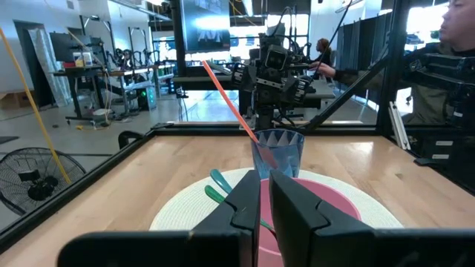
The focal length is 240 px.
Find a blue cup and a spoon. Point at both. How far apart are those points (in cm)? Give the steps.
Blue cup: at (277, 136), depth ≈ 43.1 cm
Spoon: at (211, 193), depth ≈ 27.8 cm
Offset across the image ≈ 12.0 cm
Depth offset = 43.1 − 27.8 = 15.3 cm
Straight-line distance = √(offset across the image² + depth offset²) = √(12.0² + 15.3²) = 19.4 cm
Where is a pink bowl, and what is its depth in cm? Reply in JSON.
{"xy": [269, 253], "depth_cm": 21.3}
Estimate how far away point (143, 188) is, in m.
0.474
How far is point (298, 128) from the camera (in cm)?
75.2
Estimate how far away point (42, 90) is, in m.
4.835
